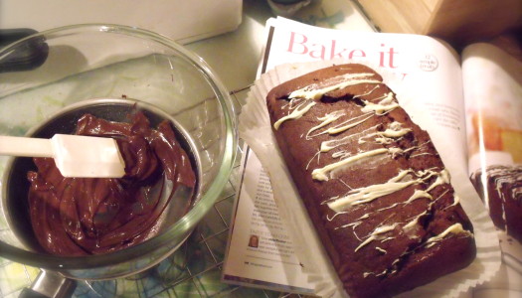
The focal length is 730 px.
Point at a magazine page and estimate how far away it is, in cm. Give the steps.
Pixel: (387, 55)
Edge pixels: (269, 21), (462, 100)
Size in pixels = √((462 − 269)² + (100 − 21)²) = 209 px
True size ≈ 21.9 cm
Depth = focal length × true size ÷ size in pixels = 730 × 21.9 ÷ 209 = 76.5 cm
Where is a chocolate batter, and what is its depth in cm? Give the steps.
Pixel: (108, 198)
Edge pixels: (37, 237), (180, 148)
Size in pixels = √((180 − 37)² + (237 − 148)²) = 168 px
True size ≈ 14.0 cm
Depth = focal length × true size ÷ size in pixels = 730 × 14.0 ÷ 168 = 60.8 cm
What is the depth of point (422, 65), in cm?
76.1
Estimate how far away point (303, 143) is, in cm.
63.0
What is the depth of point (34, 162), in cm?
60.6
